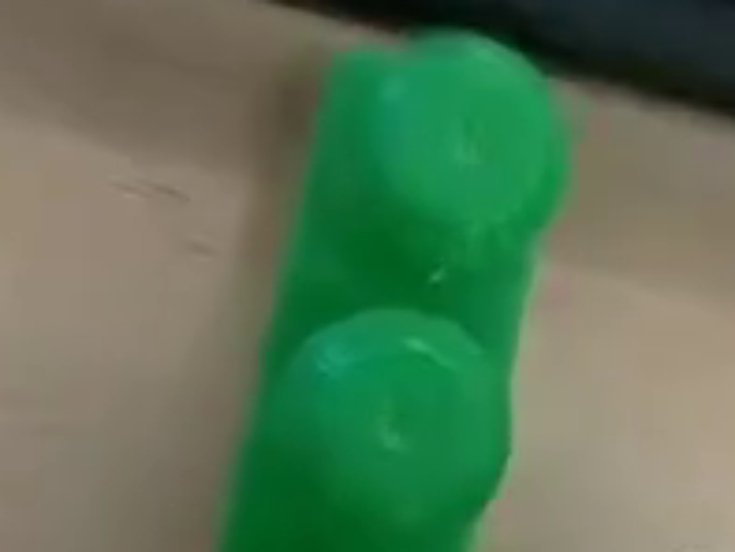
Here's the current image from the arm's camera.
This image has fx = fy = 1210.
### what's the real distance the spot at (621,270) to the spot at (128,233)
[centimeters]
About 7.0 centimeters apart.

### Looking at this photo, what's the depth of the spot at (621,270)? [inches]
Around 7.0 inches.

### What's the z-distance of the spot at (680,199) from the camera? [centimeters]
Close to 18.0 centimeters.

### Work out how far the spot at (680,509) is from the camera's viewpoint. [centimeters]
Maybe 17.2 centimeters.

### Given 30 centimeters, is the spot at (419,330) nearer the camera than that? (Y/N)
Y

